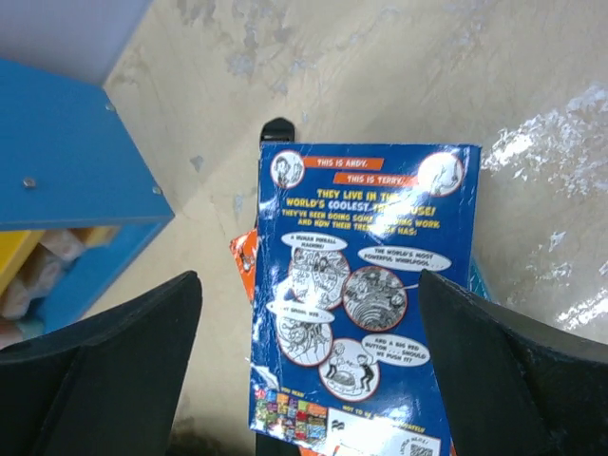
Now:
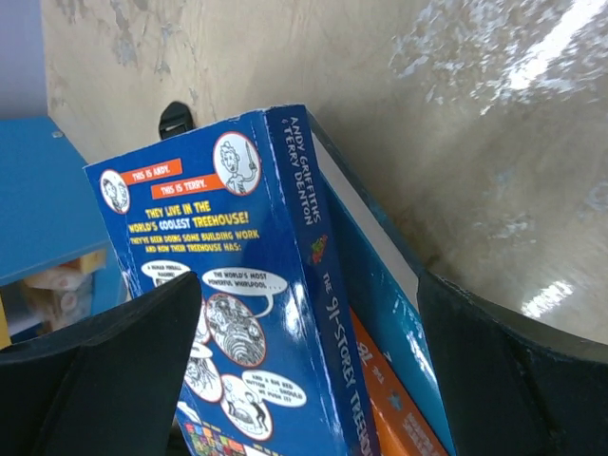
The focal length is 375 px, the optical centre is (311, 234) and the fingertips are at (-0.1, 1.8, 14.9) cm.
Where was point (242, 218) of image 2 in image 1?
[427, 212]
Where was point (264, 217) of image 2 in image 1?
[450, 214]
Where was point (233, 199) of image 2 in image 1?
[425, 197]
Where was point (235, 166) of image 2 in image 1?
[438, 175]
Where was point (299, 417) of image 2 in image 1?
[414, 376]
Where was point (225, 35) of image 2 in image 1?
[359, 85]
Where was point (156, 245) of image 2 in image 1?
[314, 219]
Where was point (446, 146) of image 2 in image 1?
[521, 208]
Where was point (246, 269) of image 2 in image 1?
[414, 249]
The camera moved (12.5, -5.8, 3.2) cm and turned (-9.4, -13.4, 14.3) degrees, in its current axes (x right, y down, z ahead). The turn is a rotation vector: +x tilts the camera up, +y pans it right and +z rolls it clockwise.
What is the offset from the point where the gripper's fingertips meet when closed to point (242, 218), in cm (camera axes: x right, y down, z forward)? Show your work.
In image 1: (427, 212)
Lens distortion: small
Without the rotation = (427, 212) rotated by (9.4, 13.4, -14.3) degrees = (518, 99)
Shift in x = 518 − 242 = 276 px
Pixels from centre = 518 − 311 = 207 px
Depth = (focal length × move right − pixels from centre × move ahead) / shift = (375 × 12.5 − 207 × 3.2) / 276 = (4687.5 − 662.4) / 276 = 4025.1 / 276 = 14.6 cm
Right of the camera = (x − centre x) × depth / focal length = (242 − 311) × 14.6 / 375 = -2.7 cm
Down from the camera = (y − centre y) × depth / focal length = (218 − 234) × 14.6 / 375 = -0.6 cm
Offset = (right, down, depth) − fingertips = (-2.7, -0.6, 14.6) − (-0.1, 1.8, 14.9) = (-2.6, -2.4, -0.3) cm
Would the fingertips close on that exact spot? no
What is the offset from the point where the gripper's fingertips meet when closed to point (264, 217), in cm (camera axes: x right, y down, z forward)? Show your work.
In image 1: (450, 214)
Lens distortion: small
Without the rotation = (450, 214) rotated by (9.4, 13.4, -14.3) degrees = (548, 93)
Shift in x = 548 − 264 = 284 px
Pixels from centre = 548 − 311 = 237 px
Depth = (focal length × move right − pixels from centre × move ahead) / shift = (375 × 12.5 − 237 × 3.2) / 284 = (4687.5 − 758.4) / 284 = 3929.1 / 284 = 13.8 cm
Right of the camera = (x − centre x) × depth / focal length = (264 − 311) × 13.8 / 375 = -1.7 cm
Down from the camera = (y − centre y) × depth / focal length = (217 − 234) × 13.8 / 375 = -0.6 cm
Offset = (right, down, depth) − fingertips = (-1.7, -0.6, 13.8) − (-0.1, 1.8, 14.9) = (-1.6, -2.4, -1.1) cm
Would the fingertips close on that exact spot? no
